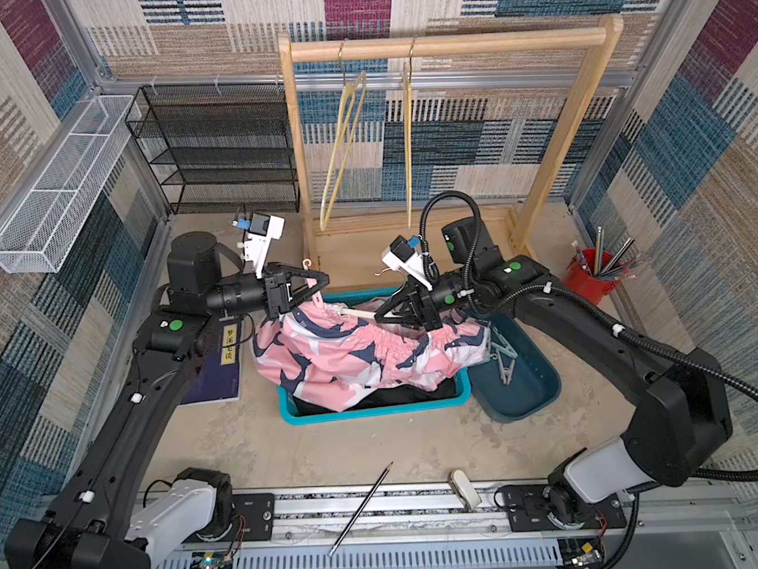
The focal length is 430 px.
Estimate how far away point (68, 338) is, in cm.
85.2
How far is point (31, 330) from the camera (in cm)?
75.9
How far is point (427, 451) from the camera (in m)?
0.82
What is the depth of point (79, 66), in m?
0.90
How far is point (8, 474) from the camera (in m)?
0.70
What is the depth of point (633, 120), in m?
1.01
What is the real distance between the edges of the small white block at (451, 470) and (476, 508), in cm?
7.1
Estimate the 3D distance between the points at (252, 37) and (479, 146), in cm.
62.2
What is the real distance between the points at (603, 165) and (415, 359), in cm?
80.2
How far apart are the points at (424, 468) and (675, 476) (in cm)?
44.7
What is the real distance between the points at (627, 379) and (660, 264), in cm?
60.0
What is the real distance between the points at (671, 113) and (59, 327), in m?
1.30
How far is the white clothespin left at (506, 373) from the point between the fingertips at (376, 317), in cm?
36.2
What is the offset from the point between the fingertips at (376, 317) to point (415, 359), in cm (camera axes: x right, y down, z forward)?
6.5, 6.9, -0.3
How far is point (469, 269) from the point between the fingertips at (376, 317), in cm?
18.5
